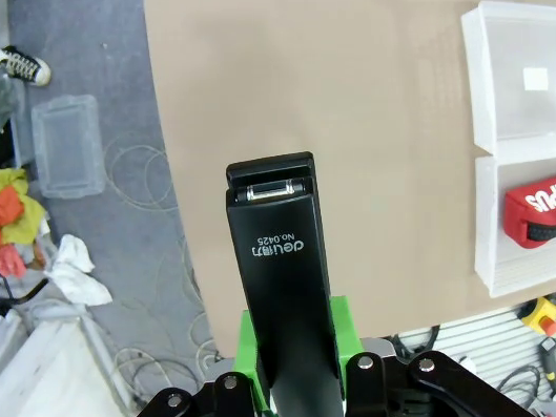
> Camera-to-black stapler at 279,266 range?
11.5 centimetres
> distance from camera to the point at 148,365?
172.1 centimetres
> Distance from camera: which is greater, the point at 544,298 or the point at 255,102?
the point at 544,298
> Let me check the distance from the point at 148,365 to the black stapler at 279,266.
189.1 centimetres
